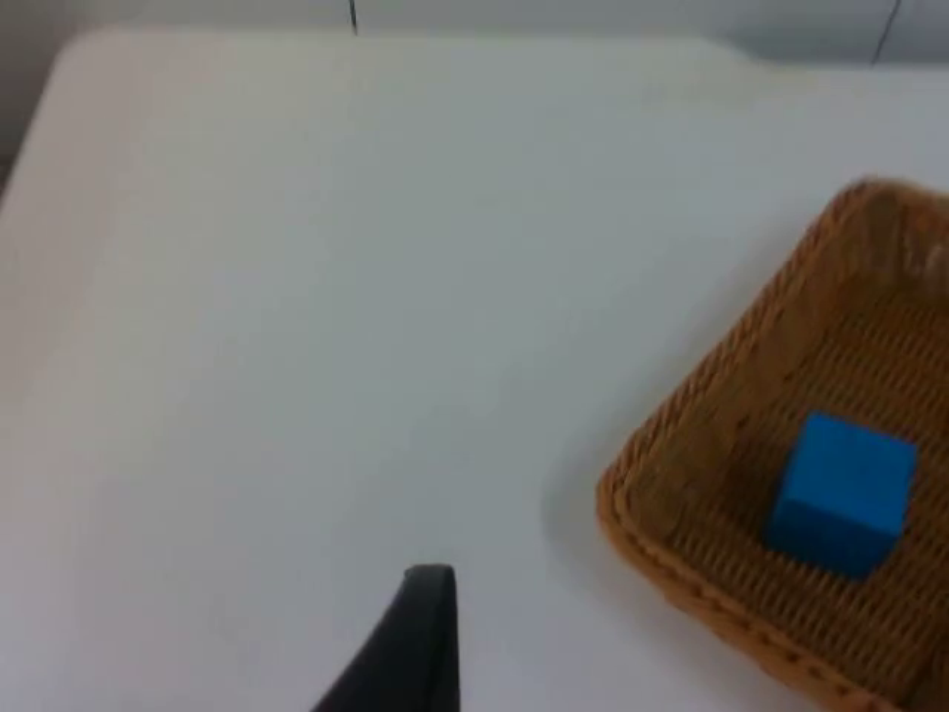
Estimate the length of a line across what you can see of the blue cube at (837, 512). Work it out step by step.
True size ≈ 7.3 cm
Edges: (817, 569), (868, 428)
Apparent size = √((868 - 817)² + (569 - 428)²) = 150 px
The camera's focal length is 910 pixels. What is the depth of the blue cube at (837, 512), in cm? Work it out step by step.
Distance = focal length × true size / apparent size = 910 × 7.3 / 150 = 44.3 cm
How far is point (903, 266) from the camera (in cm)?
54.0
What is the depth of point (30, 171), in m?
0.61
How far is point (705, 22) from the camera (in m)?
0.69
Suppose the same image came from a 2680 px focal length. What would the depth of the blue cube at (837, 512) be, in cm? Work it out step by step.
Distance = focal length × true size / apparent size = 2680 × 7.3 / 150 = 130.4 cm
